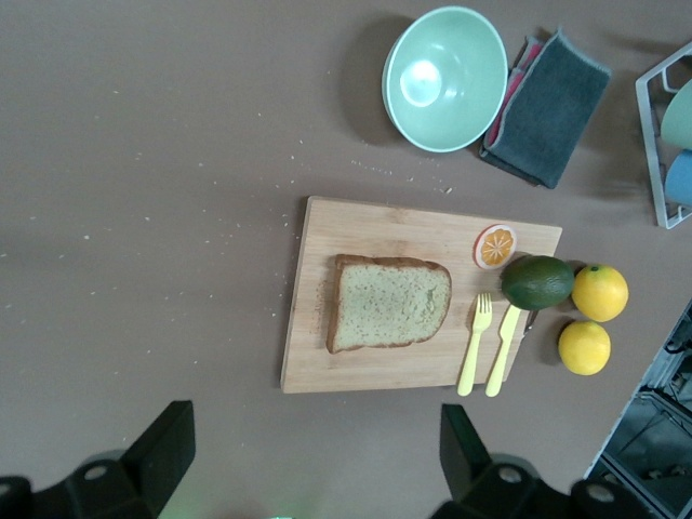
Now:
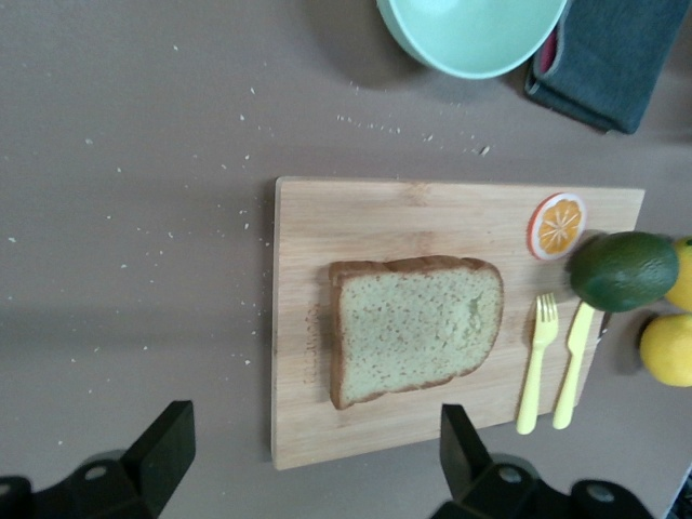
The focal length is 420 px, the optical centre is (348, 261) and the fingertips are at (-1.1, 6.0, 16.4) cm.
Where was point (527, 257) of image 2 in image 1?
[472, 266]
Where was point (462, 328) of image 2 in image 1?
[420, 308]
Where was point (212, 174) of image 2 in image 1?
[269, 190]
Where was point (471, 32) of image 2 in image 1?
[442, 119]
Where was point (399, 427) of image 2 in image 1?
[371, 375]
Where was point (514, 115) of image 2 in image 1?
[470, 169]
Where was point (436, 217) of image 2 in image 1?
[410, 232]
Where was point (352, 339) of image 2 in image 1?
[346, 306]
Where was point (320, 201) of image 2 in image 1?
[335, 214]
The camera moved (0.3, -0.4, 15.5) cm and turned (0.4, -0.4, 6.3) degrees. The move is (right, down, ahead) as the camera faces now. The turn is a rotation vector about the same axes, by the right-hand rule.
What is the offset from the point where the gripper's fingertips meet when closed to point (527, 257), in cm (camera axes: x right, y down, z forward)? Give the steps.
Same point in image 1: (472, 266)
Lens distortion: small
Without the rotation = (472, 266) rotated by (-0.4, 0.4, -6.3) degrees = (475, 255)
Parallax in x = 475 - 527 = -52 px
Pixels from centre = 475 - 348 = 127 px
Depth = (focal length * move right - pixels from centre * move ahead) / parallax = (420 * 0.3 - 127 * 15.5) / (-52) = (126 - 1968.5) / (-52) = -1842.5 / (-52) = 35.4 cm
Right of the camera = (x - centre x) * depth / focal length = (527 - 348) * 35.4 / 420 = 15.1 cm
Down from the camera = (y - centre y) * depth / focal length = (257 - 261) * 35.4 / 420 = -0.3 cm
Offset = (right, down, depth) - fingertips = (15.1, -0.3, 35.4) - (-1.1, 6.0, 16.4) = (16.2, -6.3, 19.0) cm
If I closed now, would that point be between the fingertips? no
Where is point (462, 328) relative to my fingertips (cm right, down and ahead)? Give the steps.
Same point in image 1: (420, 308)
Lens distortion: small
Without the rotation = (420, 308) rotated by (-0.4, 0.4, -6.3) degrees = (428, 303)
Parallax in x = 428 - 462 = -34 px
Pixels from centre = 428 - 348 = 80 px
Depth = (focal length * move right - pixels from centre * move ahead) / parallax = (420 * 0.3 - 80 * 15.5) / (-34) = (126 - 1240) / (-34) = -1114 / (-34) = 32.8 cm
Right of the camera = (x - centre x) * depth / focal length = (462 - 348) * 32.8 / 420 = 8.9 cm
Down from the camera = (y - centre y) * depth / focal length = (328 - 261) * 32.8 / 420 = 5.2 cm
Offset = (right, down, depth) - fingertips = (8.9, 5.2, 32.8) - (-1.1, 6.0, 16.4) = (10.0, -0.8, 16.4) cm
If I closed now, would that point be between the fingertips? no
